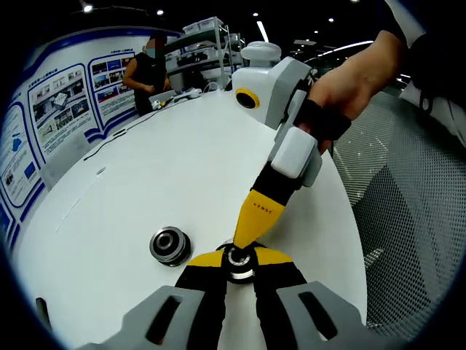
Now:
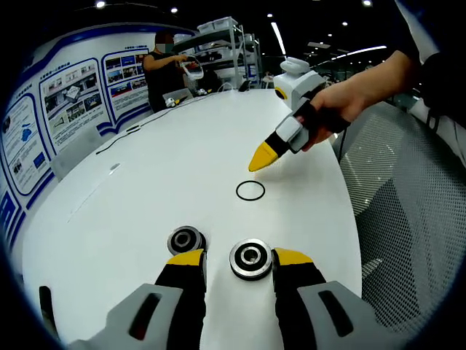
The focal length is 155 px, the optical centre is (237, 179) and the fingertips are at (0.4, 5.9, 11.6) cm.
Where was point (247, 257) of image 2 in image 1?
[235, 258]
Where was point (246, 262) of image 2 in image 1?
[234, 264]
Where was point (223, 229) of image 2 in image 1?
[208, 229]
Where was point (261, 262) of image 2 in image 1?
[249, 263]
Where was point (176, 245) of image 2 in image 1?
[158, 248]
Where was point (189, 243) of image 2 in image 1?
[172, 245]
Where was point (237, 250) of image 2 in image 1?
[225, 251]
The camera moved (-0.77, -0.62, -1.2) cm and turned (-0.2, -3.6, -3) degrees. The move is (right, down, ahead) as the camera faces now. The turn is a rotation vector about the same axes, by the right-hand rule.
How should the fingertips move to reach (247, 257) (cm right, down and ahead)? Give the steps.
In image 1: (235, 258)
Lens distortion: small
Corrected for the turn = (235, 258) rotated by (0.2, 3.6, 3) degrees = (241, 257)
Disparity in x = 241 - 247 = -6 px, too small to triangulate
Depth ≈ 13.5 cm
Right of the camera ≈ 0.9 cm
Down from the camera ≈ 7.5 cm
Offset = (right, down, depth) - fingertips = (0.9, 7.5, 13.5) - (0.4, 5.9, 11.6) = (0.5, 1.6, 1.9) cm
Between the fingers? no
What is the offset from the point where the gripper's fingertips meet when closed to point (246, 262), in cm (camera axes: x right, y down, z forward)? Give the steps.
In image 1: (234, 264)
Lens distortion: too large to triangulate
Depth ≈ 12.9 cm
Right of the camera ≈ 0.8 cm
Down from the camera ≈ 7.7 cm
Offset = (right, down, depth) - fingertips = (0.8, 7.7, 12.9) - (0.4, 5.9, 11.6) = (0.4, 1.8, 1.3) cm
Between the fingers? no
